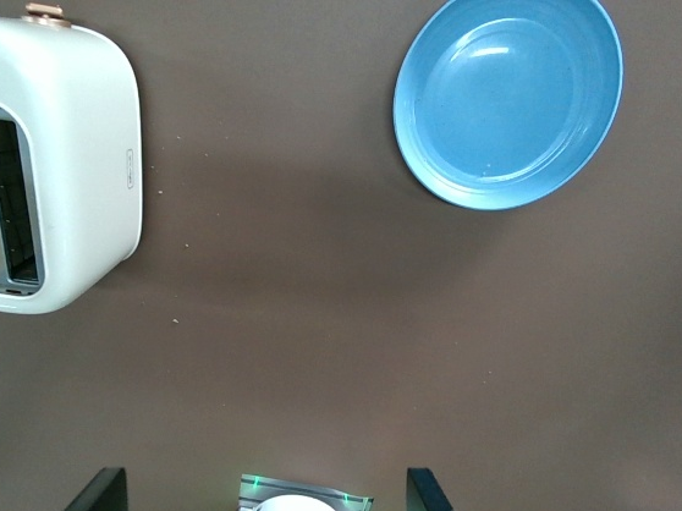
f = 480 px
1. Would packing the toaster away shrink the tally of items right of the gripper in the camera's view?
No
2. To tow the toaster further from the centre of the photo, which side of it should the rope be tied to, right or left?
Left
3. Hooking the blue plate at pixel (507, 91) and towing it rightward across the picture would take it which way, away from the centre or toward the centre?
Away from the centre
